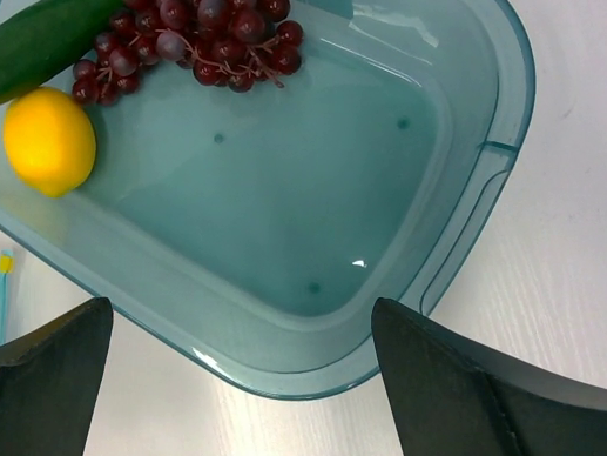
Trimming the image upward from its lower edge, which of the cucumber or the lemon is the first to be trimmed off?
The lemon.
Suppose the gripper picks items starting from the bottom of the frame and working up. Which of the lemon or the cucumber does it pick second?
The cucumber.
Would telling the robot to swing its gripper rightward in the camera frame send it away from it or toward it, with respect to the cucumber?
Away from it.
